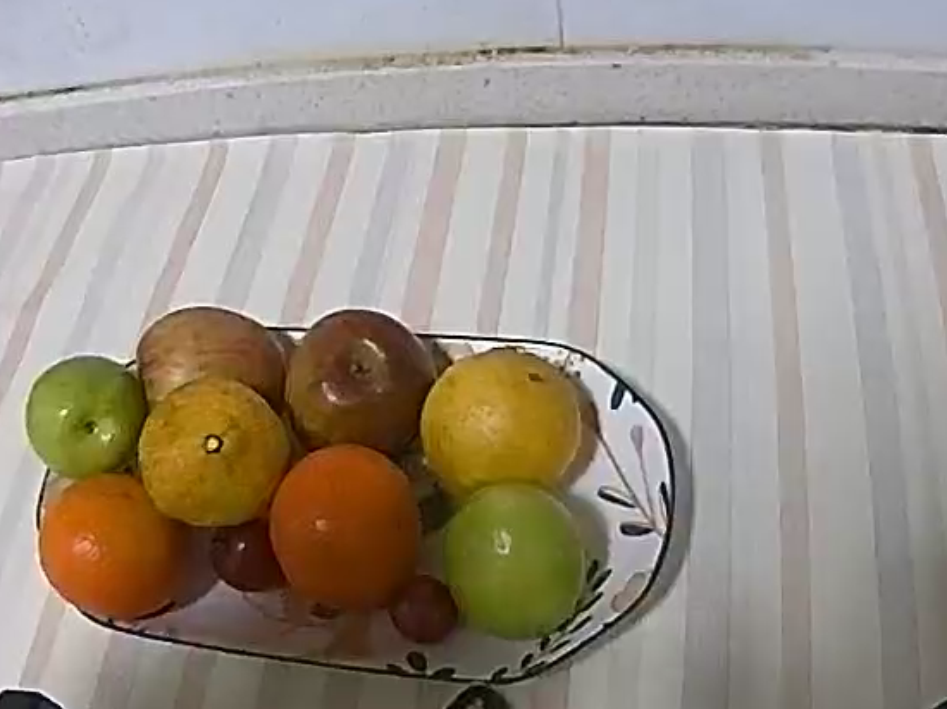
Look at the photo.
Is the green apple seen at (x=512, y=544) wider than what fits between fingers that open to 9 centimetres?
No.

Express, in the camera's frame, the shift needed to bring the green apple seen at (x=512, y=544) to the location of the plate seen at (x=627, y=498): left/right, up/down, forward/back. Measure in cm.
4.8 centimetres right / 1.2 centimetres up / 5.3 centimetres forward.

